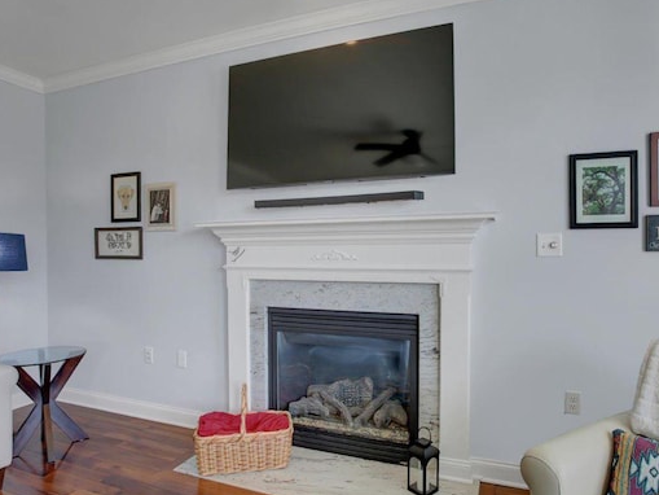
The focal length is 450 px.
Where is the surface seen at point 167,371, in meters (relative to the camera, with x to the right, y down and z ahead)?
(-1.13, 0.87, 3.20)

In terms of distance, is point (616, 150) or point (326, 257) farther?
point (326, 257)

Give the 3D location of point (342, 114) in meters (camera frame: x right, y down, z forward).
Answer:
(0.08, -0.75, 2.59)

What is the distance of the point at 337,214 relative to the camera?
8.69 ft

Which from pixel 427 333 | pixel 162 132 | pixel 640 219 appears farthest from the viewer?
pixel 162 132

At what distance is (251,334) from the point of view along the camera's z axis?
2.86m

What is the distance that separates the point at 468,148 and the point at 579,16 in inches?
30.6

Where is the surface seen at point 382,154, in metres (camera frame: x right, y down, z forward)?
(0.29, -0.51, 2.49)

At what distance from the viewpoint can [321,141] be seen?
2.64 metres

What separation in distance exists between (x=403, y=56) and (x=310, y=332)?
165 centimetres

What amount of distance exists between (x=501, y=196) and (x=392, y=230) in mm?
578

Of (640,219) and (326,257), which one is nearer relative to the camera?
(640,219)

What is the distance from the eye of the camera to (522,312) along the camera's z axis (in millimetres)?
2227

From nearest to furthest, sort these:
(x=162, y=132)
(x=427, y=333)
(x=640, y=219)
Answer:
(x=640, y=219)
(x=427, y=333)
(x=162, y=132)

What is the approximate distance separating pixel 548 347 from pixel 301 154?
1.71 meters

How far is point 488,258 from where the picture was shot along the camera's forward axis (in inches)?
90.3

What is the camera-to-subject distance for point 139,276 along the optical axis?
330 cm

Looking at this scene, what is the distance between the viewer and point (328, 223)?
251 centimetres

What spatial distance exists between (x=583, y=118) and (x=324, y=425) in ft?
7.11

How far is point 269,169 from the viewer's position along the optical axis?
9.16 feet

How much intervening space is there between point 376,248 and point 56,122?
2.87 metres

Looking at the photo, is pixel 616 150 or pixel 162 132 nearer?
pixel 616 150

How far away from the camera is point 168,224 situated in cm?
316
